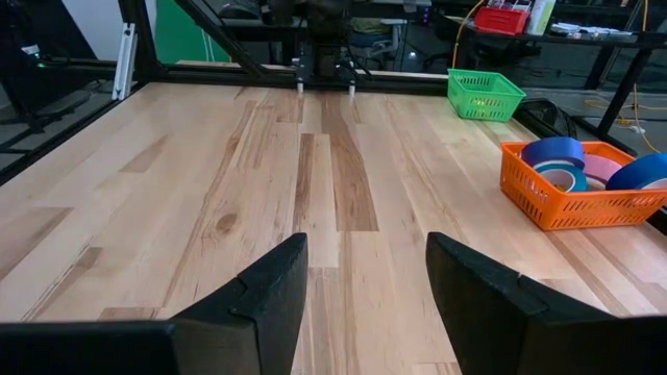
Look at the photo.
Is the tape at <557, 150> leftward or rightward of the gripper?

right

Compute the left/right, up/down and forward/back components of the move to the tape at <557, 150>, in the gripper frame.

right by 22.5 cm, down by 3.5 cm, forward by 26.1 cm

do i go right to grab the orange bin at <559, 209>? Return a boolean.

true

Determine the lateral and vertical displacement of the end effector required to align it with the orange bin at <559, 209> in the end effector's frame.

right by 20.8 cm, down by 8.3 cm

